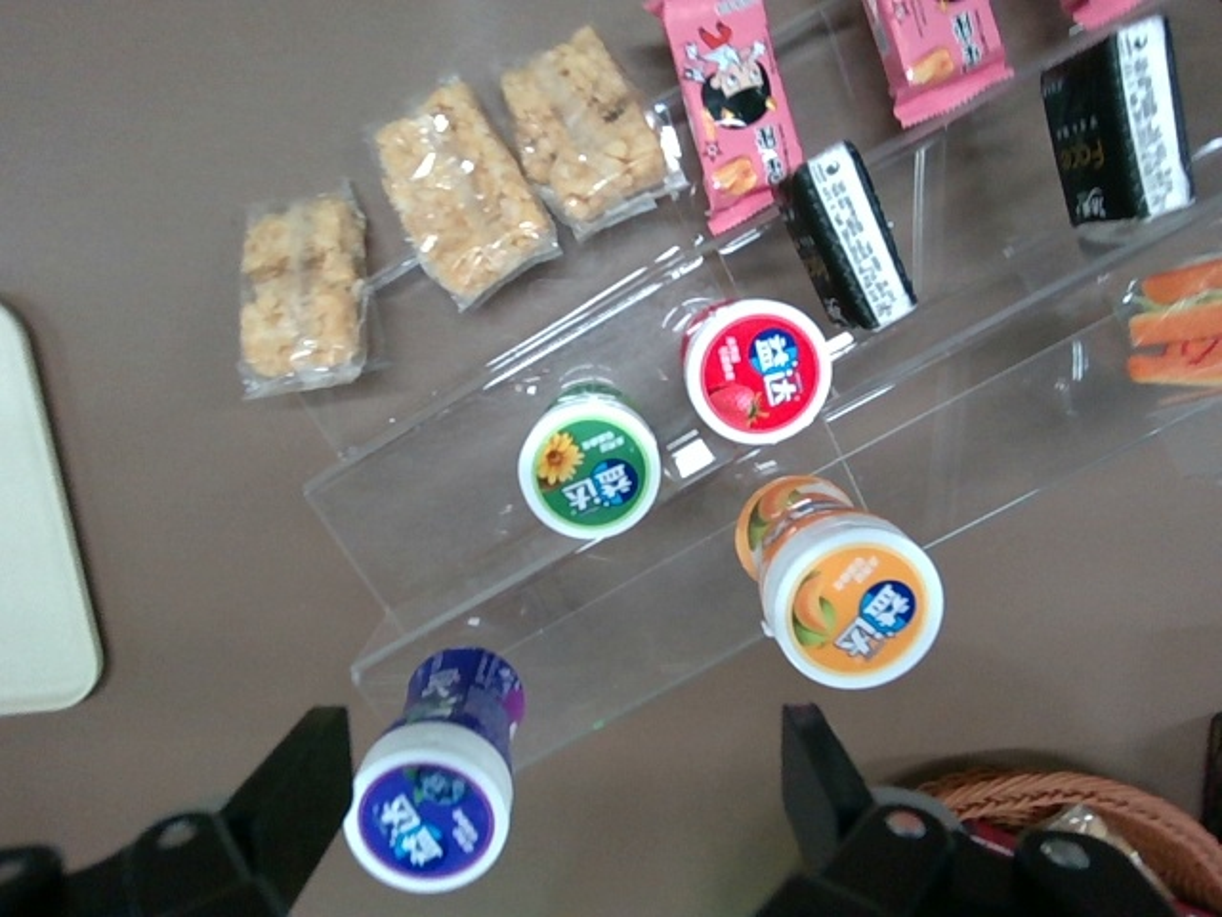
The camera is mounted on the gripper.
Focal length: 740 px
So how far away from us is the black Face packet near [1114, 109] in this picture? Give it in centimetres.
about 29.2 centimetres
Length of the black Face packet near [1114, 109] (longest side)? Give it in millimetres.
about 69 millimetres
